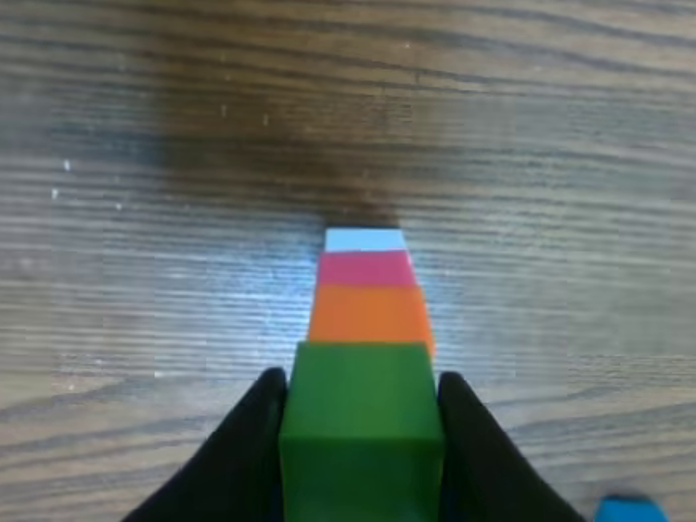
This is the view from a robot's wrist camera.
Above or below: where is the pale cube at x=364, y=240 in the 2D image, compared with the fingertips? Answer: above
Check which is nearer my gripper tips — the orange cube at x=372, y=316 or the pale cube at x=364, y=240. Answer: orange cube
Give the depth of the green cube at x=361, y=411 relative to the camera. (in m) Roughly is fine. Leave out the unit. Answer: 0.09
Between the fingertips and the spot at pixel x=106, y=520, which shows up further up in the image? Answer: the fingertips
